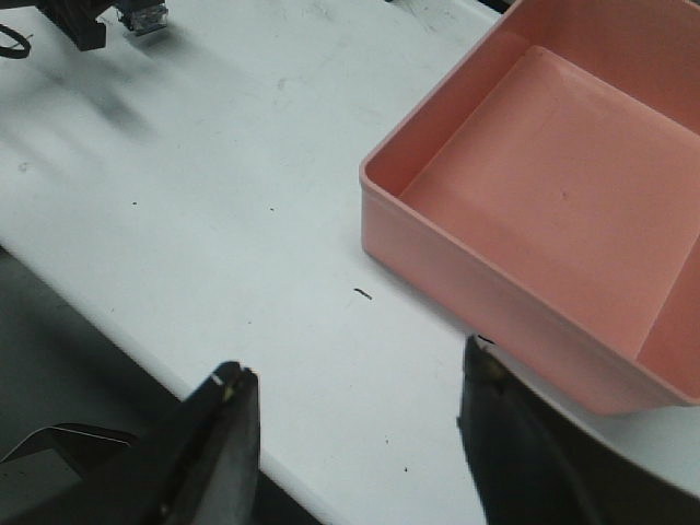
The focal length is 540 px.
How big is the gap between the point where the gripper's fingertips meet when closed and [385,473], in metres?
0.263

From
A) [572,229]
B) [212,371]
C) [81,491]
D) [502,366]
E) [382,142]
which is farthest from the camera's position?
[572,229]

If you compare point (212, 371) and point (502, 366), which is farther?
point (212, 371)

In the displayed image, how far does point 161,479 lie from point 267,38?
0.507 m

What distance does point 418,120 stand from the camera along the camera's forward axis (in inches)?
14.75

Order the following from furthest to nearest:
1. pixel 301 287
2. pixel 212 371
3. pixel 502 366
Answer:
pixel 301 287 → pixel 212 371 → pixel 502 366

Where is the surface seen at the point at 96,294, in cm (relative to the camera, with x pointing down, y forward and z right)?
(3.2, 38.9, -17.9)

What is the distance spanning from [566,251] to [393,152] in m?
0.173

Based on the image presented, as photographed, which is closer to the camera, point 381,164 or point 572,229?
point 381,164

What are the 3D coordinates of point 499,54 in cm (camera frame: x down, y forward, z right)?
(-16.3, 45.3, 12.7)

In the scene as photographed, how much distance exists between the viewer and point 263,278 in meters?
0.407

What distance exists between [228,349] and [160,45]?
0.984ft

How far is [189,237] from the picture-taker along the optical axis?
416 millimetres

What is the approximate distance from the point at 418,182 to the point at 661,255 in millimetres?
206

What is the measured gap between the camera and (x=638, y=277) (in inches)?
17.04

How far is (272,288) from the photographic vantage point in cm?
40.4

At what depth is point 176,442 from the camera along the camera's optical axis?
0.264 feet

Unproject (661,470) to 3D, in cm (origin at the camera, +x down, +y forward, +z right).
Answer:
(15.0, 36.9, 21.4)

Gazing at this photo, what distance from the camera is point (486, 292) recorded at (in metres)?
0.343

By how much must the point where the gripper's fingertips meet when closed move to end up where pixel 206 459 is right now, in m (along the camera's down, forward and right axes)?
(0.000, -0.034, -0.024)

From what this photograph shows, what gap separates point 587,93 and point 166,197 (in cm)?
39.7

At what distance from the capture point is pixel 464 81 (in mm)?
411

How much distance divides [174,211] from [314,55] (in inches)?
8.19

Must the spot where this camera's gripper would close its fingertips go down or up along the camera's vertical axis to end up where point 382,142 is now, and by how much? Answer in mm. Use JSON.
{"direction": "up", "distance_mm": 101}

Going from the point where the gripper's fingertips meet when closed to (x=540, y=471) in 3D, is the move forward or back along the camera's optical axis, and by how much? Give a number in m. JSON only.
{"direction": "back", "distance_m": 0.044}

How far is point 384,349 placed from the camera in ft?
1.281

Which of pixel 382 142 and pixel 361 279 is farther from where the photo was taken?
pixel 361 279
